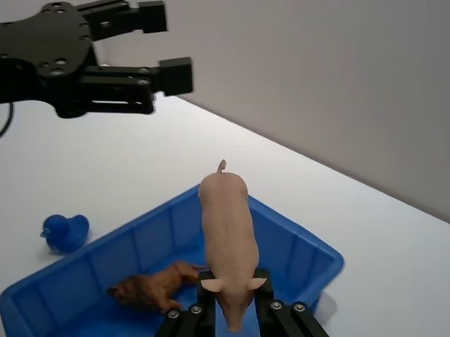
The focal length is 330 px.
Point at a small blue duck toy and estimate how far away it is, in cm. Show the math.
Location: (64, 233)
Endpoints: (41, 234), (87, 234)
Apparent size = 87 - 41 = 46 px
Real size ≈ 5.1 cm
Distance = focal length · real size / apparent size = 330 · 5.1 / 46 = 36.6 cm
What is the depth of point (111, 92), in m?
0.170
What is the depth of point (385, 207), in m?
0.465
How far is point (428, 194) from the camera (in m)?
0.455
